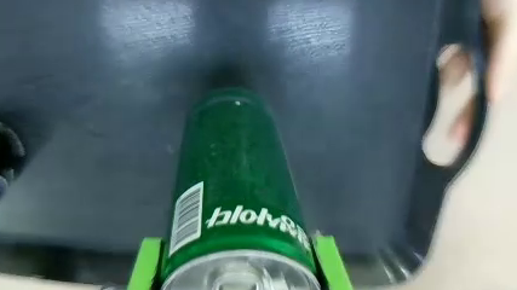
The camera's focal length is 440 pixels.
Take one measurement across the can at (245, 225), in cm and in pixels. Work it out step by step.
True span ≈ 4.1 cm
Opposite edges: (173, 218), (305, 232)
Apparent span = √((305 - 173)² + (232 - 218)²) = 133 px
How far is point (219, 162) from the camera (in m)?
0.155
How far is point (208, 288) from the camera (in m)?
0.113
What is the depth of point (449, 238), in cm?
54.1
